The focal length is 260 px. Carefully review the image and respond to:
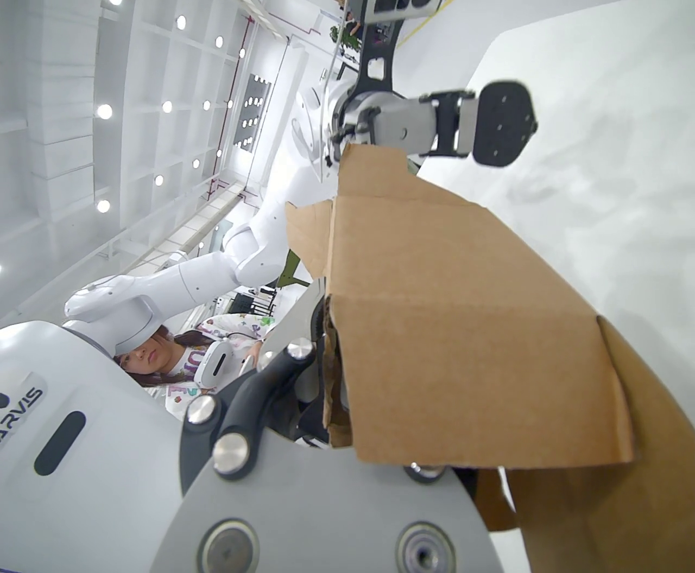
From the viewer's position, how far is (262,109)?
597.5cm

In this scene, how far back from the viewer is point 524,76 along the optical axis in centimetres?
33.1

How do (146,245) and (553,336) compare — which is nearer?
(553,336)

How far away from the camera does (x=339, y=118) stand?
0.26 m

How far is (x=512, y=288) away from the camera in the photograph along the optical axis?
0.08 m

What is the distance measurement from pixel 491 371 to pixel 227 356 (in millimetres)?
979

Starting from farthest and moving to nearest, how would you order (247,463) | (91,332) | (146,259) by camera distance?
(146,259)
(91,332)
(247,463)

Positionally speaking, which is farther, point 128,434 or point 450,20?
point 450,20

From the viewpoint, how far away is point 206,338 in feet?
3.08

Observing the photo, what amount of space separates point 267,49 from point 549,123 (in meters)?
7.24

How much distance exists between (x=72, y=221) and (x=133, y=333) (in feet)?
17.04

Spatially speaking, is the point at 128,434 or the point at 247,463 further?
the point at 128,434

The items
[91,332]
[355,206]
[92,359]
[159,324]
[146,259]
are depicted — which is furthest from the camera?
[146,259]

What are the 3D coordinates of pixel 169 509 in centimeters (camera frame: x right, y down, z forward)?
(-21.9, 30.8, 30.2)

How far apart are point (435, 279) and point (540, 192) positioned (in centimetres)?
27.5

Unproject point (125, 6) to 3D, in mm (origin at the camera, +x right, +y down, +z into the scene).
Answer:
(-2857, -3536, 3013)

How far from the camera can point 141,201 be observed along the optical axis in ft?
16.26

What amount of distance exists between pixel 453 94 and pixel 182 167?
694.8cm

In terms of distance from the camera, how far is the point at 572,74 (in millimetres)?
260

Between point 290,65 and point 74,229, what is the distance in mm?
5182

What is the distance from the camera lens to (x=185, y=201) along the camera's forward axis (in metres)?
6.09

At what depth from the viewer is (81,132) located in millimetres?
3491

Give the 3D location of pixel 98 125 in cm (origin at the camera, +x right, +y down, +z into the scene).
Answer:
(-380.7, -229.6, 379.9)
